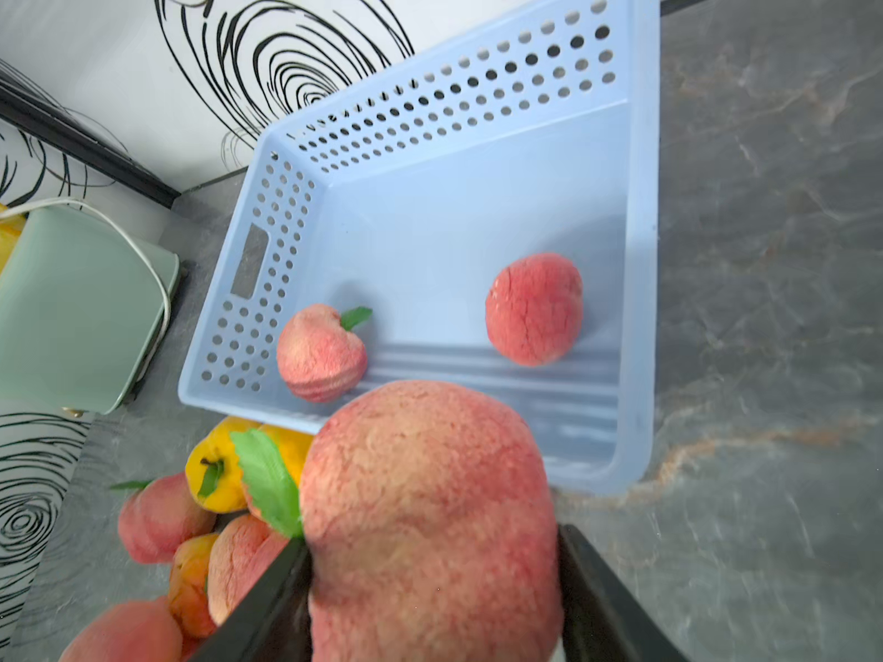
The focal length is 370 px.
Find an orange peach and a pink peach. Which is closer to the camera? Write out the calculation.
Orange peach: at (424, 482), depth ≈ 7.7 cm
Pink peach: at (535, 295), depth ≈ 19.1 cm
Depths: 7.7 < 19.1
Answer: orange peach
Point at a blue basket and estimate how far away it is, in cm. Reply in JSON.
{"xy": [479, 158], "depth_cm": 31.6}
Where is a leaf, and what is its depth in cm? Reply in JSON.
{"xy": [357, 315], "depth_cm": 31.3}
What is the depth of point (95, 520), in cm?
48.8
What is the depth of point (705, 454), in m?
0.188
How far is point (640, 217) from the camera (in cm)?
15.3
